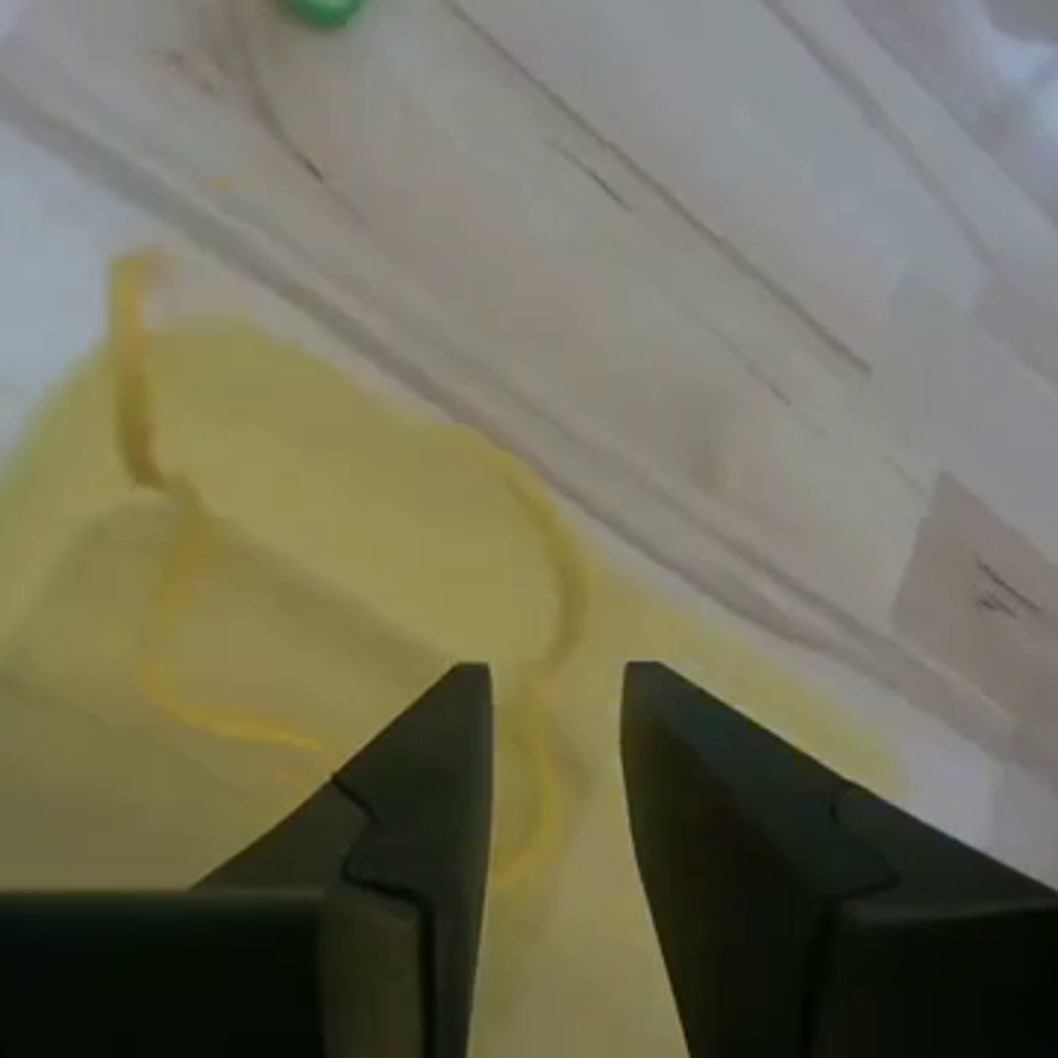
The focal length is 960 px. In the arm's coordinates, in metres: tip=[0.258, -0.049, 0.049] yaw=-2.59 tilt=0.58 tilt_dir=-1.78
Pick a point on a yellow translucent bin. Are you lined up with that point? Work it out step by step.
Yellow translucent bin: at (245, 545)
Going straight down, the gripper lands at: (368, 655)
Error right in the image ≈ -0.022 m
Error up in the image ≈ 0.019 m
Image right, in the arm's axes = (cos(yaw), sin(yaw)) = (cos(-2.59), sin(-2.59)) = (-0.852, -0.524)
Image up, in the arm's axes = (-sin(yaw), cos(yaw)) = (0.524, -0.852)
Move = error right · image right + error up · image up = -0.022 · (-0.852, -0.524) + 0.019 · (0.524, -0.852) = (0.029, -0.005) m
Target = tip + move = (0.258, -0.049) + (0.029, -0.005) = (0.287, -0.054) m
Distance to move = √(0.029² + (-0.005)²) = 0.029 m
Lined up (within 0.02 m)? 0.029 ≥ 0.02, so no
